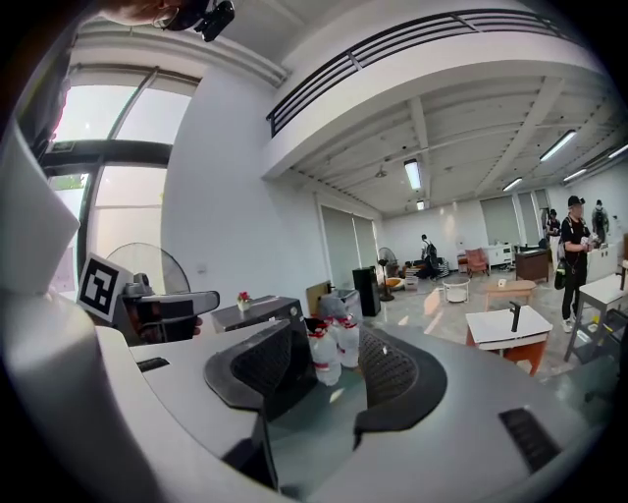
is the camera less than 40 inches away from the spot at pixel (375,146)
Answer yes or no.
No

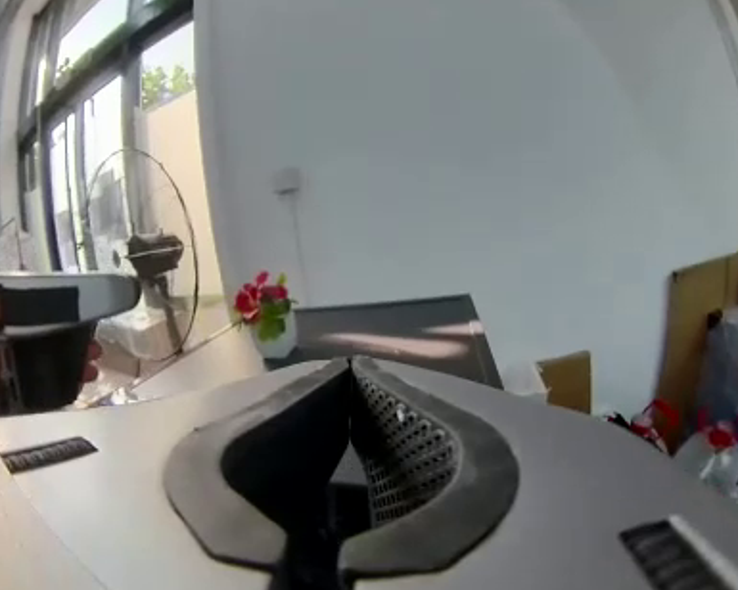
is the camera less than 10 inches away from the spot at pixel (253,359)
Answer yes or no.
No

